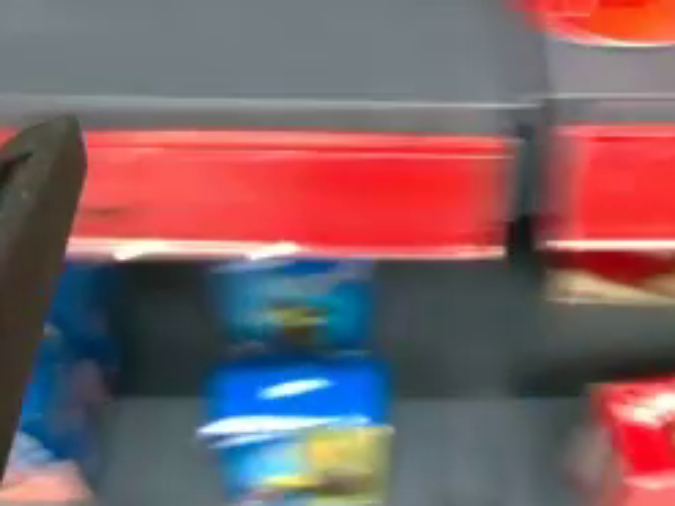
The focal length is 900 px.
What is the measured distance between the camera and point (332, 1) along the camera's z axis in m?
0.291

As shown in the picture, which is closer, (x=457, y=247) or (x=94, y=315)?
(x=457, y=247)

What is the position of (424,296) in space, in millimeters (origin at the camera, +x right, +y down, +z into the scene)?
(68, 33, 696)

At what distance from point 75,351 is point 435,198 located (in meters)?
0.397

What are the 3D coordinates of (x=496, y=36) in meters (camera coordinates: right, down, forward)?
(0.051, -0.069, 0.279)

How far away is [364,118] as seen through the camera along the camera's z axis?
0.267m

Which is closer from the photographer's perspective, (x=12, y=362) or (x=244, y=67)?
(x=12, y=362)

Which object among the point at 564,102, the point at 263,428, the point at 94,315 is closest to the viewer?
the point at 564,102

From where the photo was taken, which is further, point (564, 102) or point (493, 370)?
point (493, 370)

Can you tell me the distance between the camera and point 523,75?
0.268 metres

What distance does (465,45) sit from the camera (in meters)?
0.278

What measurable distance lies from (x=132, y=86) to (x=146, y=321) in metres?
0.427

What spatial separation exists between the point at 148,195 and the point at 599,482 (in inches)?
15.69

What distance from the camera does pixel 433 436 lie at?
64.0 centimetres

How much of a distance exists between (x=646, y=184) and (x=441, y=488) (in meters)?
0.402

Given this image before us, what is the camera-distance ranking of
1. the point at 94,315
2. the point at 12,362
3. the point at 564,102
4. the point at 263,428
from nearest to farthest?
the point at 12,362 → the point at 564,102 → the point at 263,428 → the point at 94,315

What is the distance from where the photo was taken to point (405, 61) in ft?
0.902

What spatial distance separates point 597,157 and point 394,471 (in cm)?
41.2

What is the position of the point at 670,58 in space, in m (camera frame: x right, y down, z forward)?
(0.104, -0.060, 0.269)

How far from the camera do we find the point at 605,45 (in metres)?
0.272

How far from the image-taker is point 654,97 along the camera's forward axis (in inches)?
10.30

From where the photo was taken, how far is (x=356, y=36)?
282 mm

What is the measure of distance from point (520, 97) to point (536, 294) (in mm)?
444
